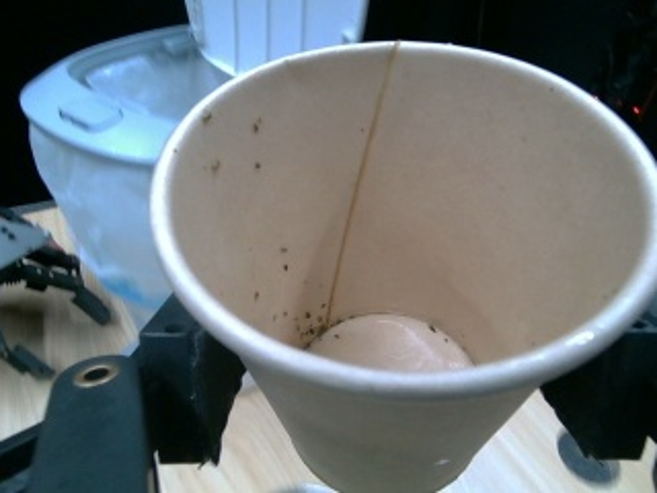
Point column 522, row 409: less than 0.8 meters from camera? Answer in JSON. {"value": true}
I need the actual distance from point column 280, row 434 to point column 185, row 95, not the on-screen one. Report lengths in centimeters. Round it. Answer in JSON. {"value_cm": 30}
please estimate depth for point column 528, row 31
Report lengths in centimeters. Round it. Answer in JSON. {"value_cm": 141}
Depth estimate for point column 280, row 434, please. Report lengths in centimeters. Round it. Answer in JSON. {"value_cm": 37}
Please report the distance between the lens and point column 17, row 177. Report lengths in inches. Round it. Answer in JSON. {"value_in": 57}
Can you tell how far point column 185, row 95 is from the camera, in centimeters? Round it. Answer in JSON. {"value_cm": 39}
